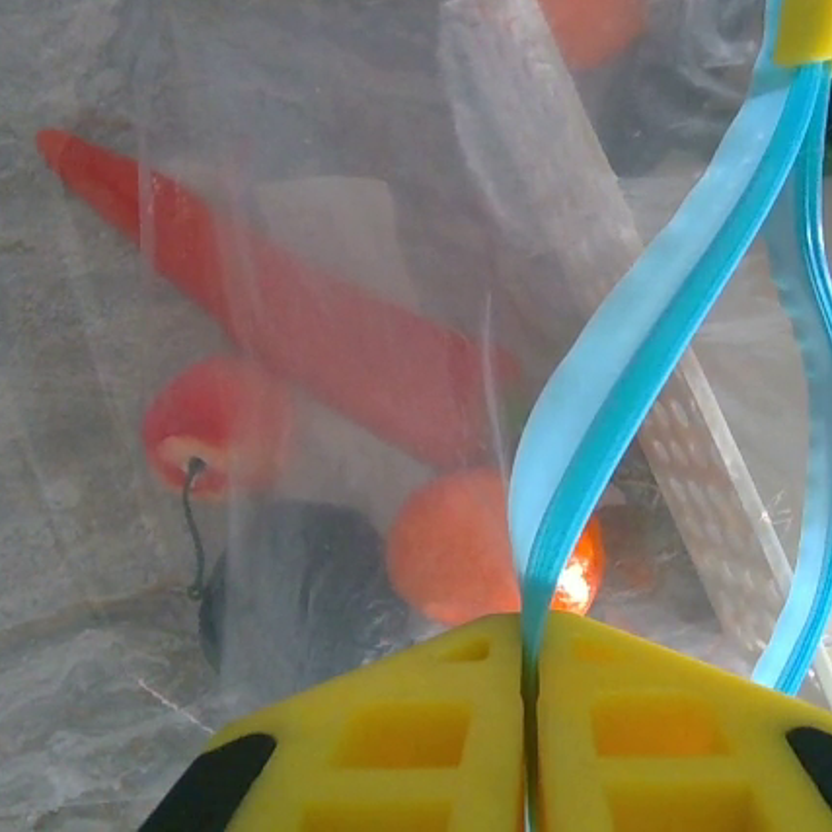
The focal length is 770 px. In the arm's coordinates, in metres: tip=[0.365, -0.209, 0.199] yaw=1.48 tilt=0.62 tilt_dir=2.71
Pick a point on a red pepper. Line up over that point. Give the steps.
Red pepper: at (384, 365)
Going straight down, the gripper lands at: (405, 532)
Gap right in the picture ≈ -0.009 m
Gap up in the picture ≈ 0.056 m
Picture right, in the arm's axes = (cos(yaw), sin(yaw)) = (cos(1.48), sin(1.48)) = (0.091, 0.996)
Picture up, in the arm's axes = (-sin(yaw), cos(yaw)) = (-0.996, 0.091)
Move = gap right × picture right + gap up × picture up = -0.009 × (0.091, 0.996) + 0.056 × (-0.996, 0.091) = (-0.057, -0.004) m
Goal = tip + move = (0.365, -0.209) + (-0.057, -0.004) = (0.308, -0.213) m
Distance to move = √((-0.057)² + (-0.004)²) = 0.057 m
Lined up to begin with (within 0.02 m)? 0.057 ≥ 0.02, so no
